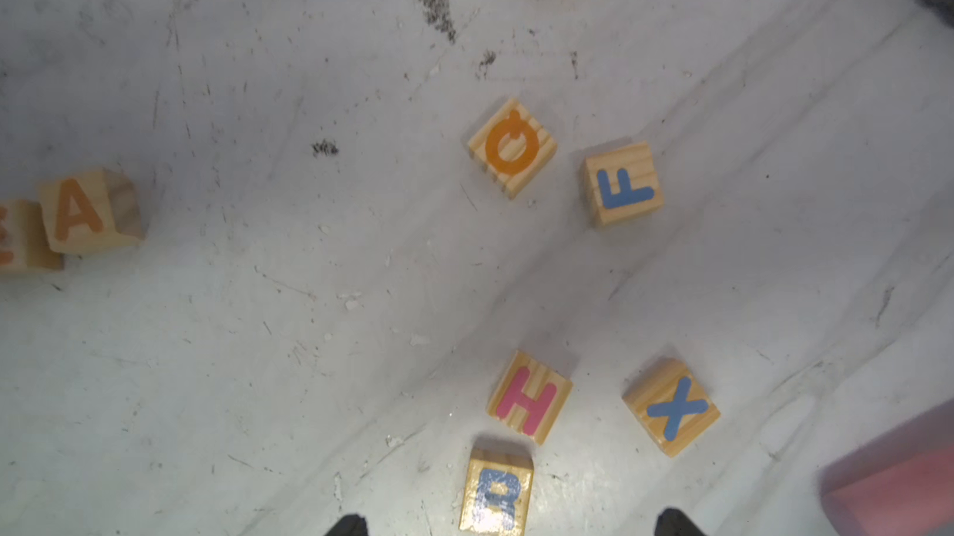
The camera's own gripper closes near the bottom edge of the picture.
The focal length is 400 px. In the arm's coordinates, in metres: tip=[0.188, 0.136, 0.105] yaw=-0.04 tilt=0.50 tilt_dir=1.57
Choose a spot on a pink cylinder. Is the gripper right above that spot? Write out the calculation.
Pink cylinder: at (953, 483)
Spot straight below the gripper: (515, 436)
Offset right in the picture ≈ 0.187 m
Offset up in the picture ≈ -0.016 m
Picture right, in the arm's axes = (cos(yaw), sin(yaw)) = (cos(-0.04), sin(-0.04)) = (0.999, -0.040)
Picture up, in the arm's axes = (-sin(yaw), cos(yaw)) = (0.040, 0.999)
Move = offset right * picture right + offset up * picture up = 0.187 * (0.999, -0.040) + (-0.016) * (0.040, 0.999) = (0.186, -0.023) m
Target = tip + move = (0.188, 0.136) + (0.186, -0.023) = (0.374, 0.113) m
Length of the move = sqrt(0.186^2 + (-0.023)^2) = 0.187 m
Lined up (within 0.02 m)? 0.187 >= 0.02, so no
